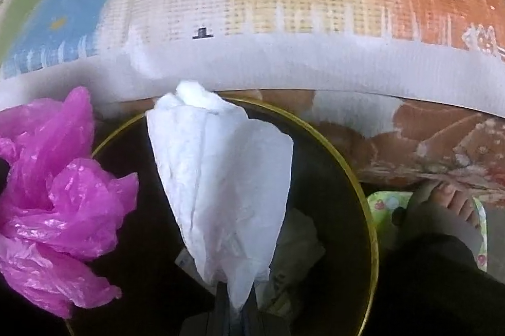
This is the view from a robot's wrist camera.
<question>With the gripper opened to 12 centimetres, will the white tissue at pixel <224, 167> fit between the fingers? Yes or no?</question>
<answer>yes</answer>
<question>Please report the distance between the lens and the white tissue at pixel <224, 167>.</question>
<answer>approximately 13.3 centimetres</answer>
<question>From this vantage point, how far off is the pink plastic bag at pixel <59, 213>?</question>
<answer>approximately 10.7 centimetres</answer>
